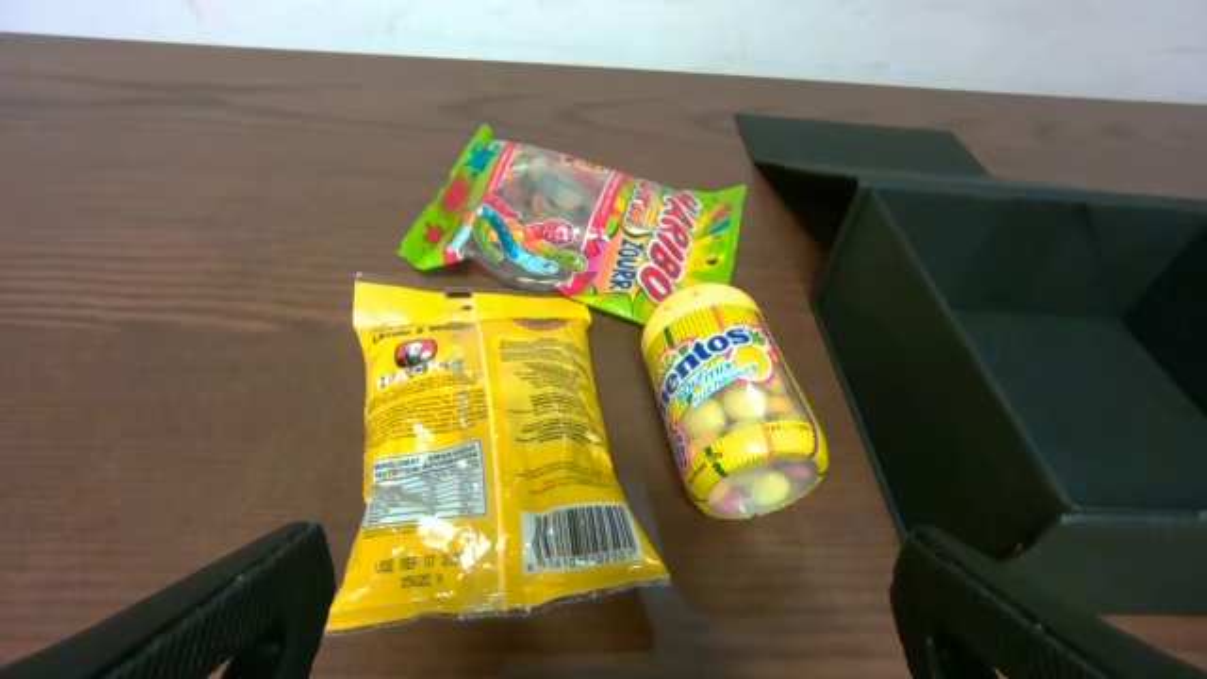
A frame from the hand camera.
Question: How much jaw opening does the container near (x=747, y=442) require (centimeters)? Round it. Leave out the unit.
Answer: 5

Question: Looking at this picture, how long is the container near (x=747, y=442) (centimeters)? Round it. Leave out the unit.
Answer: 10

